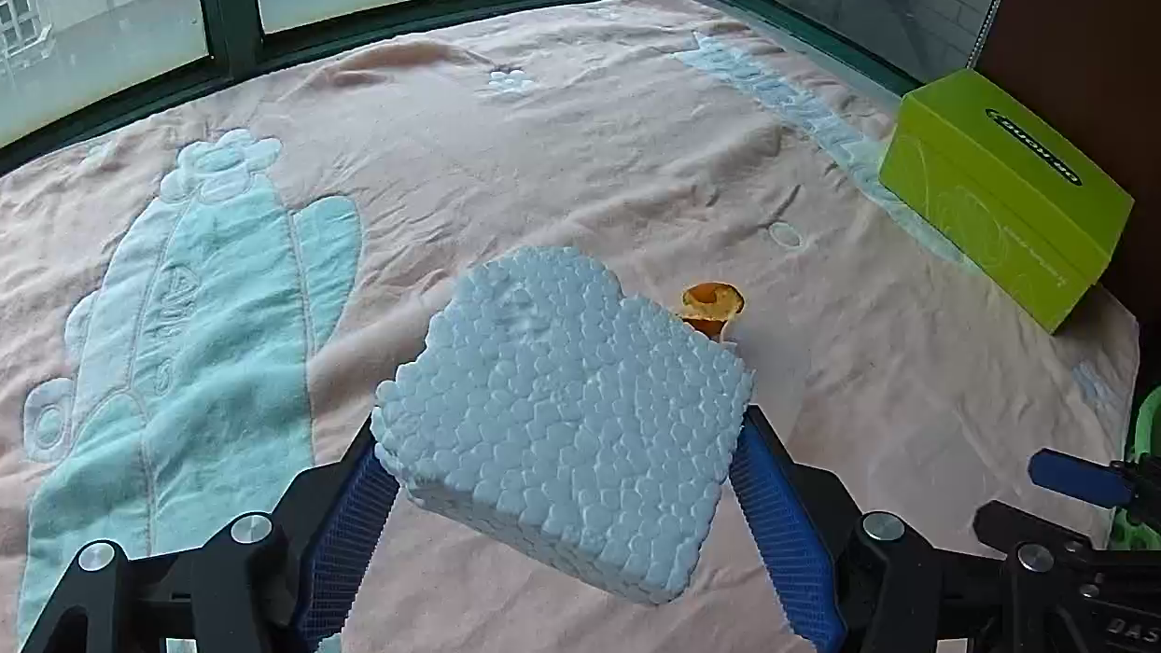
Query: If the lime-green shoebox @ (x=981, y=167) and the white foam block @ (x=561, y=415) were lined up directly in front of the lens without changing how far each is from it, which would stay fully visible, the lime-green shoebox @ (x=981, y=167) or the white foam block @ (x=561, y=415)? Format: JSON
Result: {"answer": "the white foam block"}
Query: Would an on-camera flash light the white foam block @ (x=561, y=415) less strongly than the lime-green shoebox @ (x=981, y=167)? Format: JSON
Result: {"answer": "no"}
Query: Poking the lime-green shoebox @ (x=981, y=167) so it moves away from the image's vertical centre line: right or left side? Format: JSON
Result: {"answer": "left"}
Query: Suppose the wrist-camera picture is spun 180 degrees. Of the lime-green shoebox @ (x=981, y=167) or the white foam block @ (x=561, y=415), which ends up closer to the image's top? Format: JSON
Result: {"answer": "the white foam block"}
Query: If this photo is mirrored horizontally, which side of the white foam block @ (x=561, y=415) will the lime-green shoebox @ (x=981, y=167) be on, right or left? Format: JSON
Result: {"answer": "left"}
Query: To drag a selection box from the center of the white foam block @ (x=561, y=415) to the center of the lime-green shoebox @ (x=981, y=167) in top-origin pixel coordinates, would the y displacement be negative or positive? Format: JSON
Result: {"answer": "negative"}
